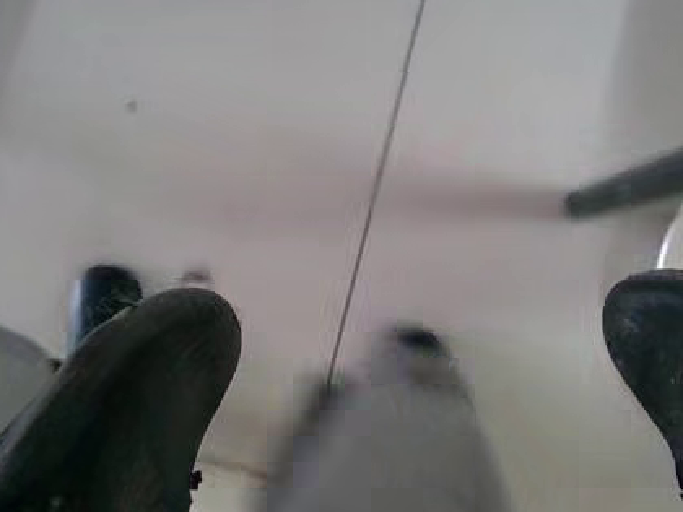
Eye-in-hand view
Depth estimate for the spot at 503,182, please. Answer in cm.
The depth is 66.8cm.
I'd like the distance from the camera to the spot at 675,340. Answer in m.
Close to 0.083m.
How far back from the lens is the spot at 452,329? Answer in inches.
Depth: 25.7in.
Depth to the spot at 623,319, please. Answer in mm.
The spot at 623,319 sits about 96mm away.
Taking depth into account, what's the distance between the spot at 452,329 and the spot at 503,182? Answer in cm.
I get 15.9cm.
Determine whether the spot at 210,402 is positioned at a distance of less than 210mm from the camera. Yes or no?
Yes
